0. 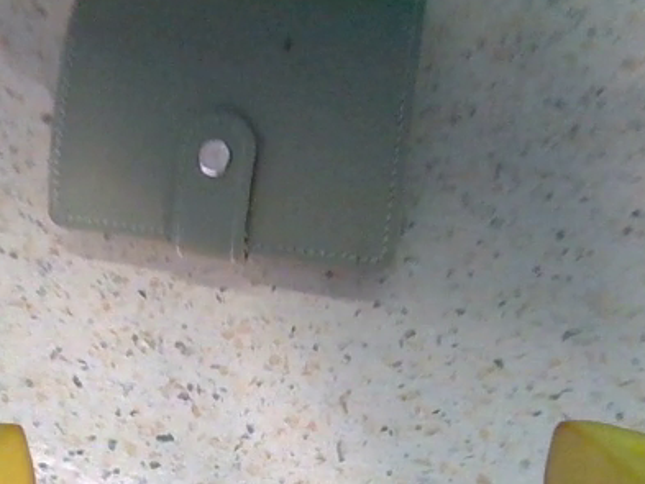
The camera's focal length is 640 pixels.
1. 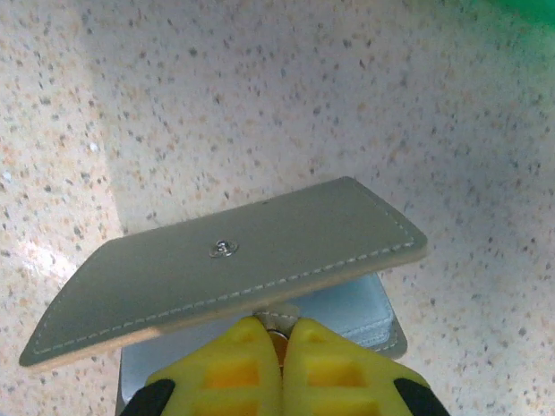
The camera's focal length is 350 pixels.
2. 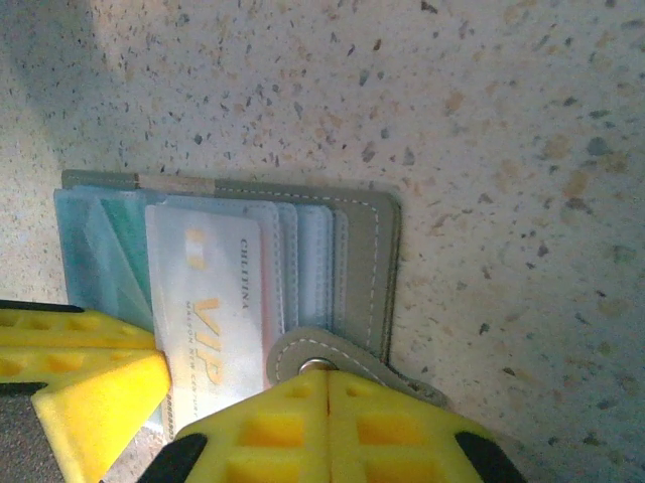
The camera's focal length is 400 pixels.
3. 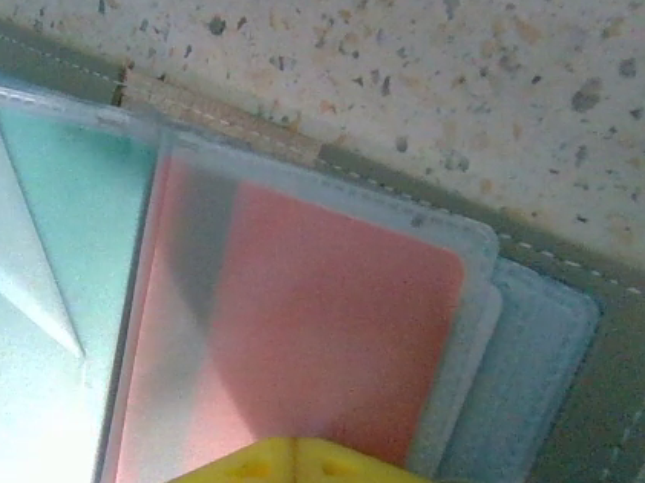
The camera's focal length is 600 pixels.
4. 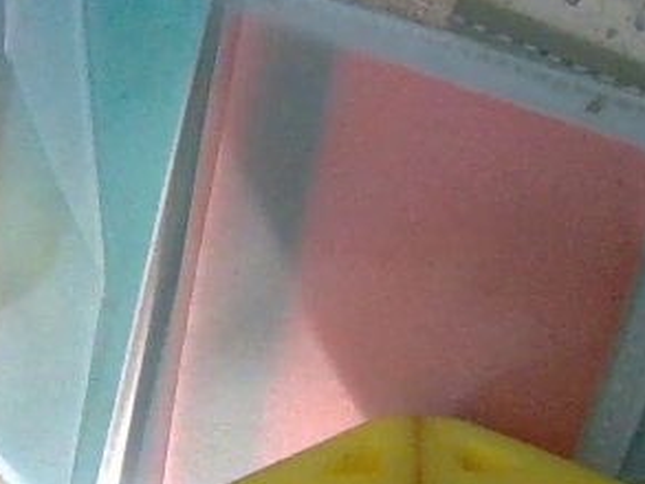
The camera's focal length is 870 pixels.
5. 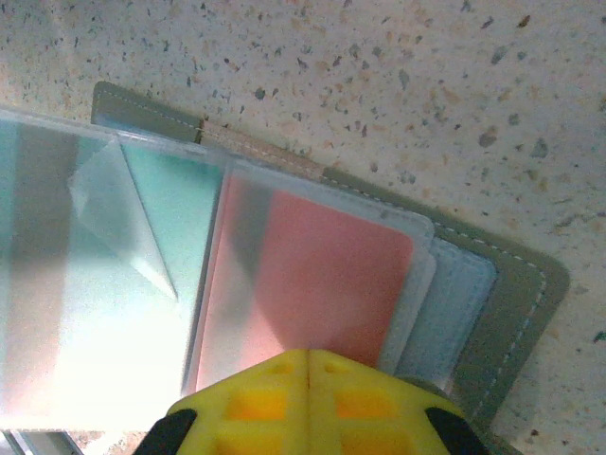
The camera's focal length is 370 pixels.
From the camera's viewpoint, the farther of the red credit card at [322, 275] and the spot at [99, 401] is the spot at [99, 401].
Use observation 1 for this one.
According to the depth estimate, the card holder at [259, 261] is 100 mm from the camera.
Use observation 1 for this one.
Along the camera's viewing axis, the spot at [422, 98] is 163 mm out.
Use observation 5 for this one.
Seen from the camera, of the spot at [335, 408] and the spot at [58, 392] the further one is the spot at [58, 392].
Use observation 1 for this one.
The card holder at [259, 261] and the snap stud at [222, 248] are 20 mm apart.
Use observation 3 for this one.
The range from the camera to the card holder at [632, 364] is 78 mm.
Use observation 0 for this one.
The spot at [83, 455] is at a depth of 202 mm.
